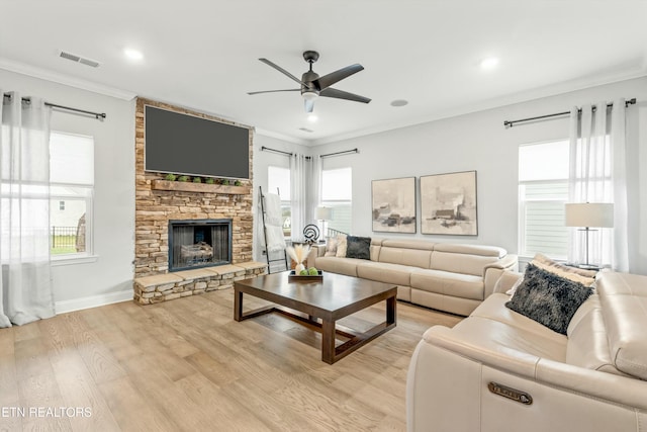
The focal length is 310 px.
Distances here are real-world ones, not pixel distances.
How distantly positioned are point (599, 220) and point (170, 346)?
4328mm

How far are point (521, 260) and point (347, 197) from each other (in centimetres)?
331

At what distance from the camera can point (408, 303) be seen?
416 cm

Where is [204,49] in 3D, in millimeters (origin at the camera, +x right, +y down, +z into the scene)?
(-1199, -1684, 3092)

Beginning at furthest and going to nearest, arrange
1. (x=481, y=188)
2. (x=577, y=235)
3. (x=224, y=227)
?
(x=224, y=227) → (x=481, y=188) → (x=577, y=235)

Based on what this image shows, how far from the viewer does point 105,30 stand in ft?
9.08

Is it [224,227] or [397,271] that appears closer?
[397,271]

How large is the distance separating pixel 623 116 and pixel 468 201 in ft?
6.29

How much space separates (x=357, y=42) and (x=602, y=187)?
325 cm

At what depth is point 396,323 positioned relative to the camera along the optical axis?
338 cm

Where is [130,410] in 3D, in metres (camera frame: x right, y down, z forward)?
(-1.20, 1.21, 1.91)

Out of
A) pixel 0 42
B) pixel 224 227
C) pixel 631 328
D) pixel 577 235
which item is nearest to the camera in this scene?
pixel 631 328

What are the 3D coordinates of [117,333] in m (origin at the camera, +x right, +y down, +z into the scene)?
(-2.07, 1.18, 3.08)

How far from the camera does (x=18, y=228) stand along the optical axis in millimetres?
3381

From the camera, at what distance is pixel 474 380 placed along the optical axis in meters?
1.28

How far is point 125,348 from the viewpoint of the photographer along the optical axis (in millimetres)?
2738

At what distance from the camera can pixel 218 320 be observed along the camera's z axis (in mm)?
3432

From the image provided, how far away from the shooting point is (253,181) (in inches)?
231

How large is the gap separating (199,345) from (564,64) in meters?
4.75

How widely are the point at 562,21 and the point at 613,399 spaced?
2.96 metres

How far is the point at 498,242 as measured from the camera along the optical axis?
4.44m

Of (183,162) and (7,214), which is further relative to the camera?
(183,162)

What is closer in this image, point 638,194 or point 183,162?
point 638,194
